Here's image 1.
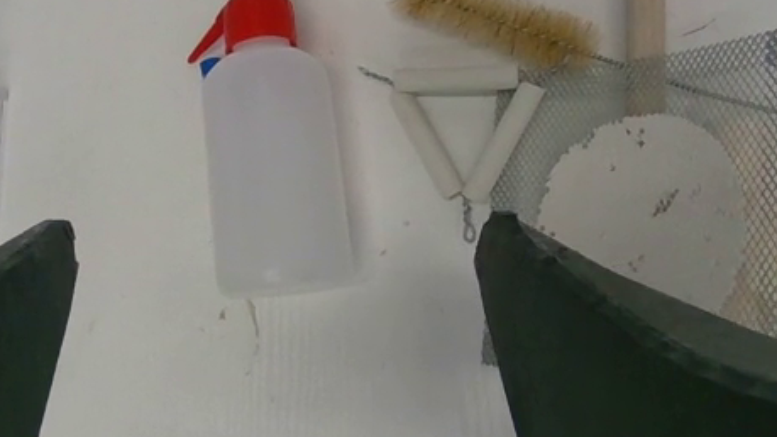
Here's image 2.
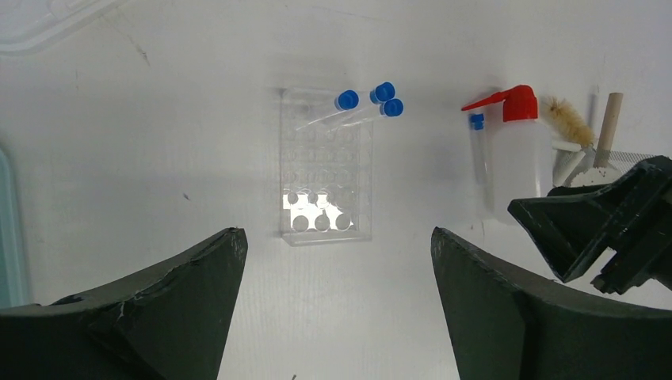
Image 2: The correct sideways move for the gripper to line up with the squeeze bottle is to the right.
